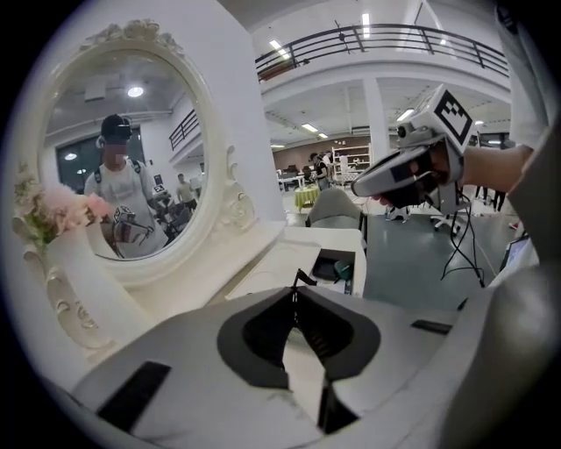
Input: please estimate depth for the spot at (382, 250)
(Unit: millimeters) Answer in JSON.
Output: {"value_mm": 1259}
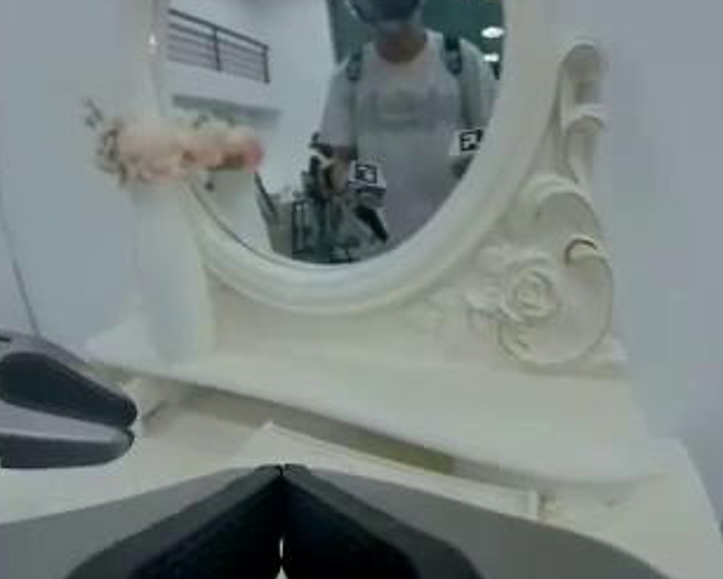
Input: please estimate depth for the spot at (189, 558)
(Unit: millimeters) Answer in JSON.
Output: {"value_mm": 58}
